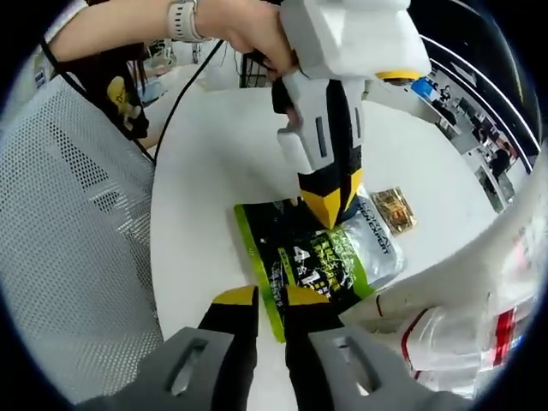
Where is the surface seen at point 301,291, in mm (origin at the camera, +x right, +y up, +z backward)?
(17, -49, -95)

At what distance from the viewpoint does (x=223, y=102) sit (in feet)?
0.926

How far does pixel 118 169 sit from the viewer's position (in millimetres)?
139

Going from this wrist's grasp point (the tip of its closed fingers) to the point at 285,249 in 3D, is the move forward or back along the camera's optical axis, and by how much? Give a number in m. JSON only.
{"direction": "forward", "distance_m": 0.022}

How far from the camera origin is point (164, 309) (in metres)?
0.108

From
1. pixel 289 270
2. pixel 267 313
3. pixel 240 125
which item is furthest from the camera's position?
pixel 240 125

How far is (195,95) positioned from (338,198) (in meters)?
0.340

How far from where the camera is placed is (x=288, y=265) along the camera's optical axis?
14.2 centimetres

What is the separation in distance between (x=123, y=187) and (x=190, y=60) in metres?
1.648

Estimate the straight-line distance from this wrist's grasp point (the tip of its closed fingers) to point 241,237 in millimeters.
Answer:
53

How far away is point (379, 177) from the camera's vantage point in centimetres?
22.6

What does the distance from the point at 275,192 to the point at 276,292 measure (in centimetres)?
9.8

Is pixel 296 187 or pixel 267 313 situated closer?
pixel 267 313

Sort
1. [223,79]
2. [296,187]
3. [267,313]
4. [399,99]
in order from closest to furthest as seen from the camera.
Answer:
[267,313], [296,187], [223,79], [399,99]

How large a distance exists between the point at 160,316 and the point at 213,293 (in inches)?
2.02

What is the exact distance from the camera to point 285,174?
7.88 inches

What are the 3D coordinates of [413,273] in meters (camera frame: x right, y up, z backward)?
(0.161, -0.077, -0.149)

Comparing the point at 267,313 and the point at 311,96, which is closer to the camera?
the point at 311,96

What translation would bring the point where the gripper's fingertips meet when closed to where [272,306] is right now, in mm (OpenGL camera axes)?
(-10, -21, 4)

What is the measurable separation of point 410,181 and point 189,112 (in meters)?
0.392

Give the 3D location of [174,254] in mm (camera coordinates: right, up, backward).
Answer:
(-83, -41, -135)

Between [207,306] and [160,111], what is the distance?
2.634 ft

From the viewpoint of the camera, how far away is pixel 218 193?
175mm

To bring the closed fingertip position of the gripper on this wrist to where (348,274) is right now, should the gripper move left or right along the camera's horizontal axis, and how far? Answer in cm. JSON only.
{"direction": "right", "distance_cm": 5.7}

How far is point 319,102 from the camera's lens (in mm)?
95

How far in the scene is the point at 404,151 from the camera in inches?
11.59

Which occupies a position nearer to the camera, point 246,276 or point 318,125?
point 318,125
